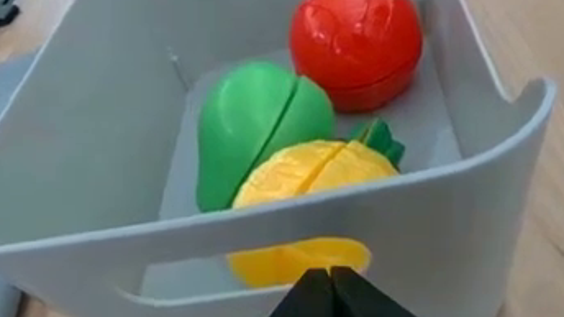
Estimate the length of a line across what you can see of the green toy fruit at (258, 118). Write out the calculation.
True span ≈ 4.6 cm
Endpoints: (198, 160), (312, 82)
Span in the image = √((312 − 198)² + (160 − 82)²) = 138 px
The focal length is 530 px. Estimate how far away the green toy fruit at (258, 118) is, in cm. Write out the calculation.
Distance = focal length × true span ÷ span in the image = 530 × 4.6 ÷ 138 = 17.7 cm
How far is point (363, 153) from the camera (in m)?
0.149
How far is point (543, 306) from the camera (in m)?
0.147
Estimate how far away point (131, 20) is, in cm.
23.3
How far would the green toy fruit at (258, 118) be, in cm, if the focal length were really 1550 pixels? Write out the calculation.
Distance = focal length × true span ÷ span in the image = 1550 × 4.6 ÷ 138 = 51.7 cm
